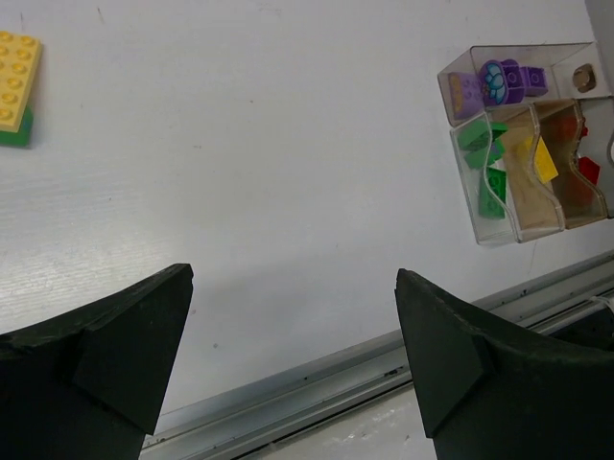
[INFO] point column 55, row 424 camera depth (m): 0.07
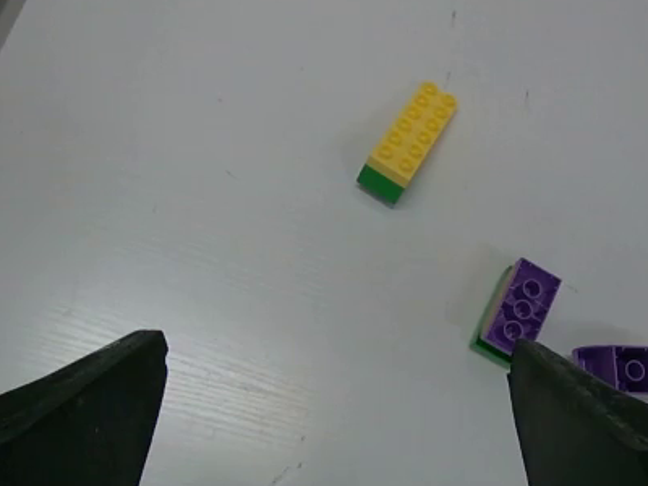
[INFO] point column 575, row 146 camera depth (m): 0.48
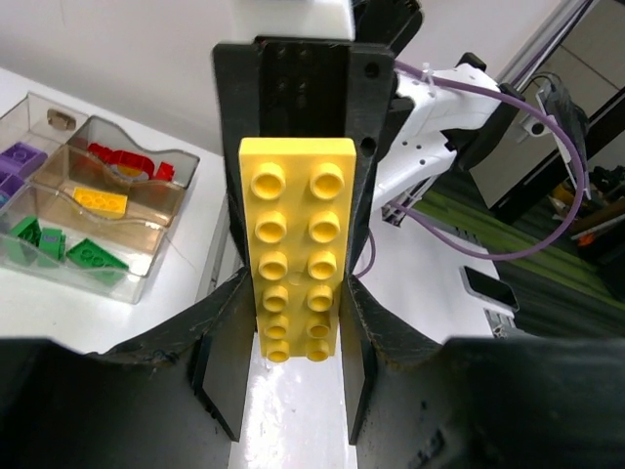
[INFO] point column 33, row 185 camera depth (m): 0.43
